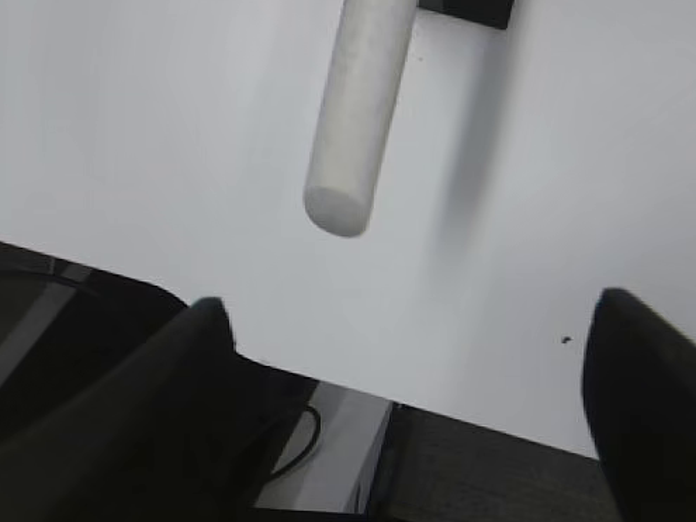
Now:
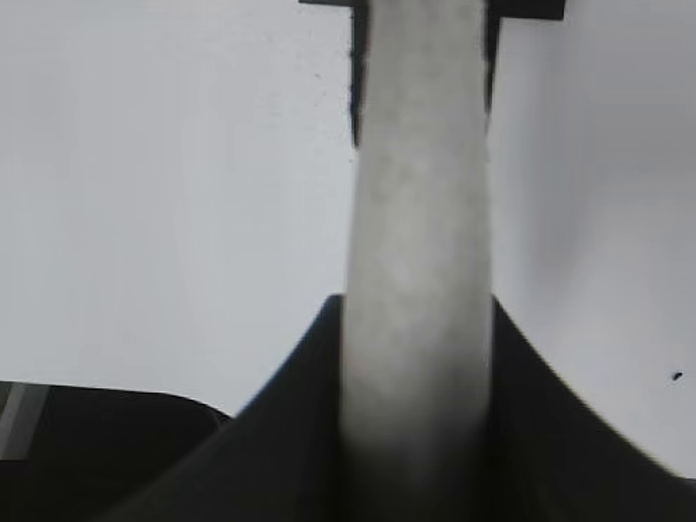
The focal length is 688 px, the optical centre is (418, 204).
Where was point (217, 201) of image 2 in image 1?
[244, 119]
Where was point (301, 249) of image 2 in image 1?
[295, 170]
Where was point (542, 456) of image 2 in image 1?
on the gripper
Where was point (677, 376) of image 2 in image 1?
[566, 340]
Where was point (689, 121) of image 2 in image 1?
[584, 117]
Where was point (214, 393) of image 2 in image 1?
[191, 291]
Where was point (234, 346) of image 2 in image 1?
[220, 248]
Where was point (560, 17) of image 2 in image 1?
[504, 27]
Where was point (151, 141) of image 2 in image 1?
[212, 64]
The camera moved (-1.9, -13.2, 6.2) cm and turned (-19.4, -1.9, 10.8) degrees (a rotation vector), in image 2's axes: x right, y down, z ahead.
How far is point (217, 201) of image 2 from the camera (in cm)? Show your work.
In image 1: (244, 119)
Lens distortion: small
With the camera's turn undone = (244, 119) rotated by (19.4, 1.9, -10.8) degrees = (215, -97)
Shift in y = -97 − 201 = -298 px
Pixels from centre = -97 − 204 = -301 px
Depth = (focal length × move down − pixels from centre × move ahead) ÷ shift = (688 × (-13.2) − (-301) × 6.2) ÷ (-298) = (-9081.6 − (-1866.2)) ÷ (-298) = -7215.4 ÷ (-298) = 24.2 cm
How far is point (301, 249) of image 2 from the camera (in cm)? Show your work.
In image 1: (295, 170)
Lens distortion: small
With the camera's turn undone = (295, 170) rotated by (19.4, 1.9, -10.8) degrees = (283, -51)
Shift in y = -51 − 249 = -300 px
Pixels from centre = -51 − 204 = -255 px
Depth = (focal length × move down − pixels from centre × move ahead) ÷ shift = (688 × (-13.2) − (-255) × 6.2) ÷ (-300) = (-9081.6 − (-1581)) ÷ (-300) = -7500.6 ÷ (-300) = 25.0 cm
